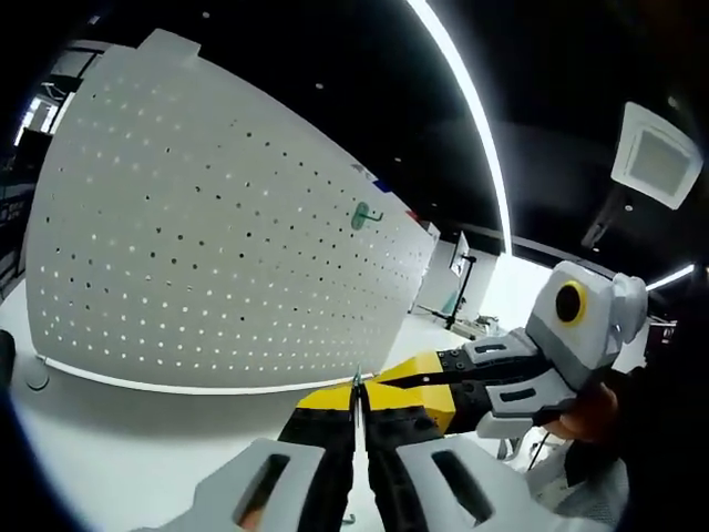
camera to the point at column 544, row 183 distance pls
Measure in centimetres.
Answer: 228.2 cm
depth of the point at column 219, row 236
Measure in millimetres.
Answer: 222 mm
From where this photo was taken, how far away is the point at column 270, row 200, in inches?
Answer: 9.9 in
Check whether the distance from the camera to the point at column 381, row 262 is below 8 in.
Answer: no
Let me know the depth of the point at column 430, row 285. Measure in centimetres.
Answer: 529.5 cm
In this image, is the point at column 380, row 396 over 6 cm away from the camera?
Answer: yes
